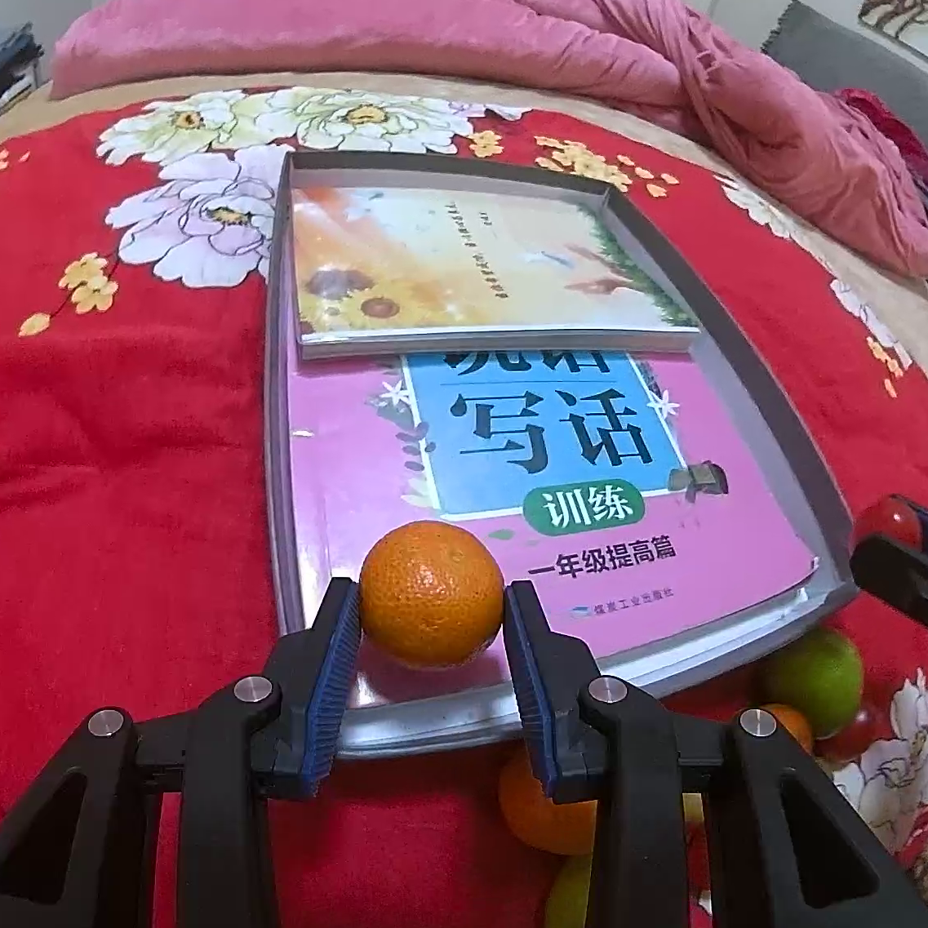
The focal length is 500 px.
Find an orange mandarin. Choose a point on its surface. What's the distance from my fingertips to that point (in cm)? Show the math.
Where the fingertips would meet: pixel (435, 595), depth ≈ 13.1 cm
Orange mandarin: pixel (432, 593), depth ≈ 11.1 cm
Ahead = object depth − fingertip depth = 11.1 − 13.1 = -2.0 cm
Right of the fingertips ≈ -0.1 cm
Down from the fingertips ≈ -0.5 cm
Total distance = √(ahead² + right² + down²) = √((-2.0)² + (-0.1)² + (-0.5)²) = 2.1 cm
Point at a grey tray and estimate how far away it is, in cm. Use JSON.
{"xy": [765, 388], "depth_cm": 21.2}
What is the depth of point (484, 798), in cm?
12.4
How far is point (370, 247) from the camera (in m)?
0.23
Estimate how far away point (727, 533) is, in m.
0.19
